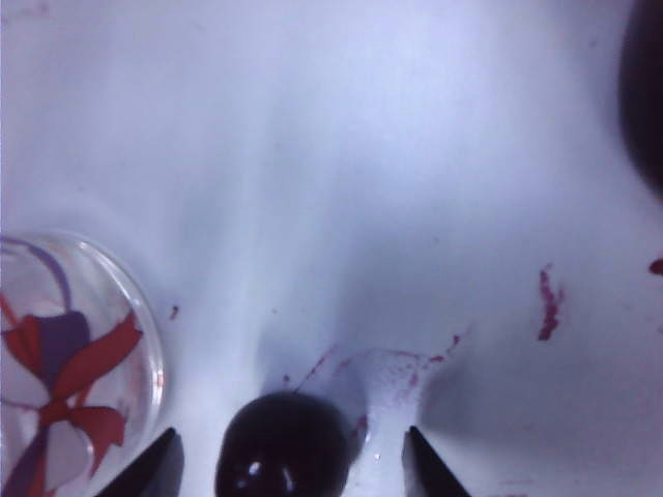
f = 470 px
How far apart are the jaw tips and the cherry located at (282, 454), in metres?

About 0.009 metres from the cherry located at (282, 454).

